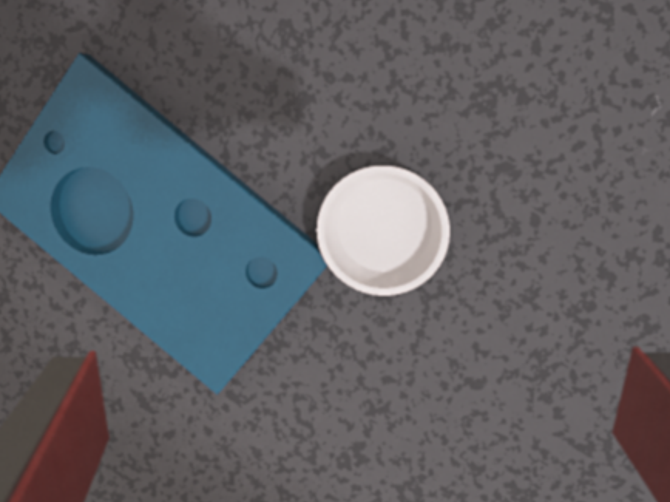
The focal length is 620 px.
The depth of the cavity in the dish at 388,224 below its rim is 12 mm.
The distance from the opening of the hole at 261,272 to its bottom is 4 mm.
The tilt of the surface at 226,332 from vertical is 90 deg.
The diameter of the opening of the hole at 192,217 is 16 mm.
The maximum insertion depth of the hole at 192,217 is 6 mm.
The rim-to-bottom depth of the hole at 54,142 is 4 mm.
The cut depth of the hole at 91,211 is 7 mm.
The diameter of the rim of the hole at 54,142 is 10 mm.
